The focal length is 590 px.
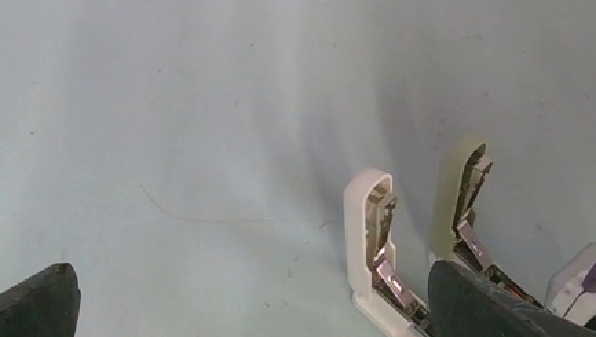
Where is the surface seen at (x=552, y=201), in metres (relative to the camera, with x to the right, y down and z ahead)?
(0.209, 0.028, 0.499)

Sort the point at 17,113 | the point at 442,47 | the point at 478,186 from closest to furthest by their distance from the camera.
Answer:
1. the point at 478,186
2. the point at 17,113
3. the point at 442,47

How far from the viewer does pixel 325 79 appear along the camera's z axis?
1.712ft

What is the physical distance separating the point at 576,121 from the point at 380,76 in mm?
184

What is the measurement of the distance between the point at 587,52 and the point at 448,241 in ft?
1.019

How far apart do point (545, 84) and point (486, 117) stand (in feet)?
0.270

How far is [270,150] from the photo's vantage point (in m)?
0.471

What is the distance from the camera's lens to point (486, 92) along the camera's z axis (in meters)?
0.550

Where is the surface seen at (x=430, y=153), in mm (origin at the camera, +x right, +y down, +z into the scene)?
(109, -12, 501)

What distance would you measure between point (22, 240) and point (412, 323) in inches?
10.59

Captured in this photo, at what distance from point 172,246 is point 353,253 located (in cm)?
12.9

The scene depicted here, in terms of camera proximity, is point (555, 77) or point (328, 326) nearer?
point (328, 326)

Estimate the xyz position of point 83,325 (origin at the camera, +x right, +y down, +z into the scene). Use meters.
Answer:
(-0.140, 0.102, 0.371)

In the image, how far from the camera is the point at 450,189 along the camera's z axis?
15.00 inches

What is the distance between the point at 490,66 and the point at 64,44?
38.3 cm

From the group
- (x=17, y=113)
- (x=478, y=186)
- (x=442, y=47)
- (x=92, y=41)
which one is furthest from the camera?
(x=442, y=47)

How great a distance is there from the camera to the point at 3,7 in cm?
49.5

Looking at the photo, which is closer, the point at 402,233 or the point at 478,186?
the point at 478,186

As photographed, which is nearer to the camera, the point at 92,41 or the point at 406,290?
the point at 406,290

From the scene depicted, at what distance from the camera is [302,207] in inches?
17.69

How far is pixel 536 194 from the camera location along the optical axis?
1.638 feet

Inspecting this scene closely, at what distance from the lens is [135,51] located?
0.497 m

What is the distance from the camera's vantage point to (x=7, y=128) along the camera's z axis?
436mm
